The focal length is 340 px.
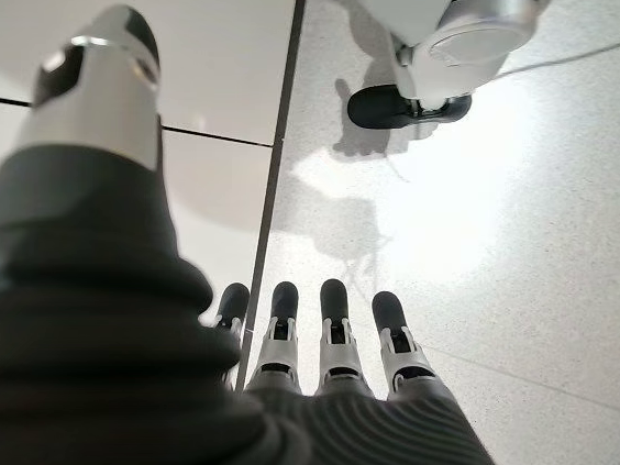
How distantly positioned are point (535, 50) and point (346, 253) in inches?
16.79

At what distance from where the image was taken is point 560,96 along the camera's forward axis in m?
0.53

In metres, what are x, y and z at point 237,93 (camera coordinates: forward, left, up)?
(0.445, 0.095, 0.181)

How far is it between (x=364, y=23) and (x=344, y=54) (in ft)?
0.18

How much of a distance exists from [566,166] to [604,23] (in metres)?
0.20

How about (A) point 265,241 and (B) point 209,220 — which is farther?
(A) point 265,241

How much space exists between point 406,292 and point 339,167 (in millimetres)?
262

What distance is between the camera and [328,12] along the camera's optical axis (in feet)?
1.96

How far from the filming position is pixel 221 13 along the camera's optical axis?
1.231ft

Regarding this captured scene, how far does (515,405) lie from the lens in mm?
629

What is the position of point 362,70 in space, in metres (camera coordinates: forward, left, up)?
(0.601, -0.089, 0.280)

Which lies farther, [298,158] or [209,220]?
[298,158]

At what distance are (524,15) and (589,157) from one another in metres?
0.43

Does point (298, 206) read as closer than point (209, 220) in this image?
No

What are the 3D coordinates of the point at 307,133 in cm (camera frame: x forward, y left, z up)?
(63.9, 0.6, 18.5)

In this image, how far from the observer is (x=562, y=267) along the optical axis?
1.894ft

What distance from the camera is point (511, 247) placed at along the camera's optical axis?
58.8 centimetres

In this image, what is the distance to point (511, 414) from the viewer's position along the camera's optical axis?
634 millimetres

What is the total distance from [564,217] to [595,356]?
23.4 centimetres

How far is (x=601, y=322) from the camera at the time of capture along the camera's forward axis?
580 millimetres

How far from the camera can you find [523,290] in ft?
1.95
